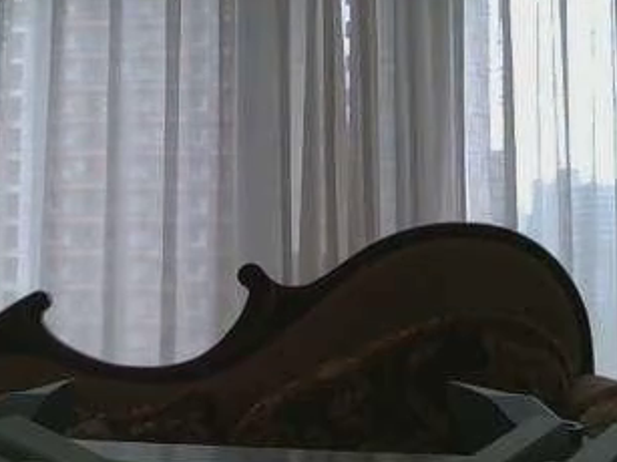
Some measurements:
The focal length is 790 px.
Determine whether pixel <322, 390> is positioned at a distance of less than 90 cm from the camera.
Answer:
No.
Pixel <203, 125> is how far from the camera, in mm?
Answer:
2574
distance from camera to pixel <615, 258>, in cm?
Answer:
255.2
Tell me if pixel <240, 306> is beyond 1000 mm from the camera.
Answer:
Yes.
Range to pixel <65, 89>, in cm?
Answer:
258.0
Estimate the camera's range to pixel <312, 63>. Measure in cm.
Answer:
259.0
